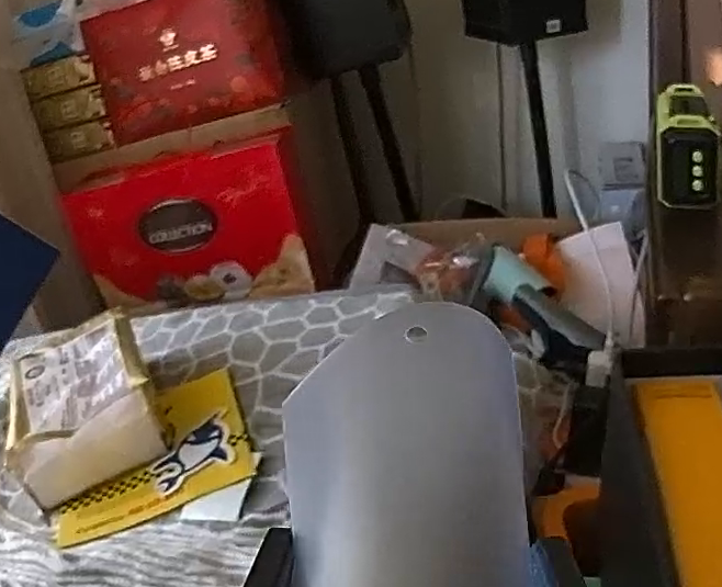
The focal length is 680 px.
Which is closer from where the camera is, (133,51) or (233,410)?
(233,410)

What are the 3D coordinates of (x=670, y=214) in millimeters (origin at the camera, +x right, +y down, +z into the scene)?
(284, -79, 577)

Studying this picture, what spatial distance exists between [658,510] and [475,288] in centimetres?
59.6

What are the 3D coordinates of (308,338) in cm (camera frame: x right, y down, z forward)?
(-3.6, 3.1, 46.7)

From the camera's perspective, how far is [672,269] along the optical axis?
0.495 meters

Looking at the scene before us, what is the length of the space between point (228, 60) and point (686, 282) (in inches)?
24.57

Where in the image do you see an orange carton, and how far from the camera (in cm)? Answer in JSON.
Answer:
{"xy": [707, 500], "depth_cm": 20.0}

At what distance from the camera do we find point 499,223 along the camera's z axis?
878mm

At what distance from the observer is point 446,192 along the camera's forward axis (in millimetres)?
1199

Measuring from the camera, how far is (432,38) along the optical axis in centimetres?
108.8

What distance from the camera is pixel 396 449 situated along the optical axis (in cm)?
11.2

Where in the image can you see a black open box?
(624, 478)

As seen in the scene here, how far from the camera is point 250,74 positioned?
2.733 ft

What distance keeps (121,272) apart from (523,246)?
0.540 meters

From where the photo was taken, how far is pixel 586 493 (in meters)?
0.358

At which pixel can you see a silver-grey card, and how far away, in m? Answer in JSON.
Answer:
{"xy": [405, 478], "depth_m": 0.110}

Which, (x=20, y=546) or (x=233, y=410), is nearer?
(x=20, y=546)

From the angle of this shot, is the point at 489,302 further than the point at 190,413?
Yes

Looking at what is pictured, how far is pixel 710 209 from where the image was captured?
565mm

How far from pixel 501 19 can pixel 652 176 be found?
0.367m
